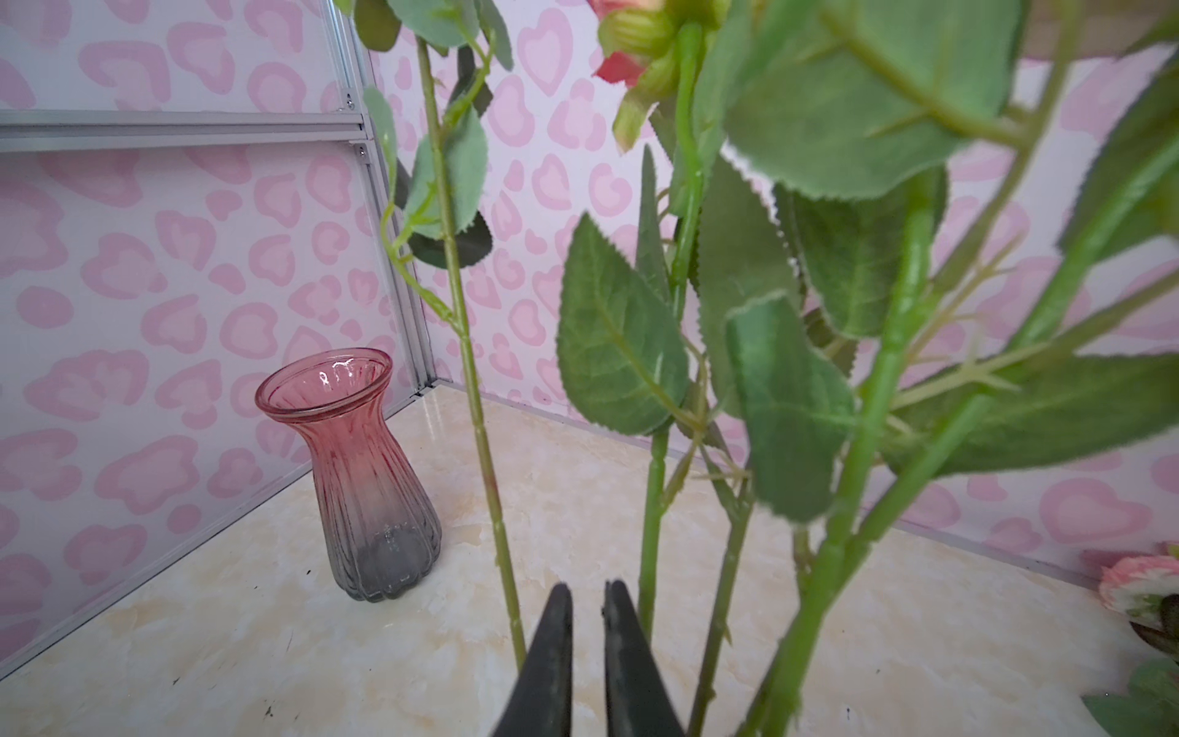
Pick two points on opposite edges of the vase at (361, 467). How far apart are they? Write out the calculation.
Real size ≈ 22.4 cm
Endpoints: (311, 355), (414, 584)
Size in pixels = √((414 - 311)² + (584 - 355)²) = 251 px
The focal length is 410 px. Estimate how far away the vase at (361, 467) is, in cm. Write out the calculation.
Depth = focal length × real size / size in pixels = 410 × 22.4 / 251 = 36.6 cm
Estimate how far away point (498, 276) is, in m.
0.637
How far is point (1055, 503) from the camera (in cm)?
41.5
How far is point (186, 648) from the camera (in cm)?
37.3
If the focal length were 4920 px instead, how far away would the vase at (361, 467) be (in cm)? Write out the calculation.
Depth = focal length × real size / size in pixels = 4920 × 22.4 / 251 = 439.1 cm
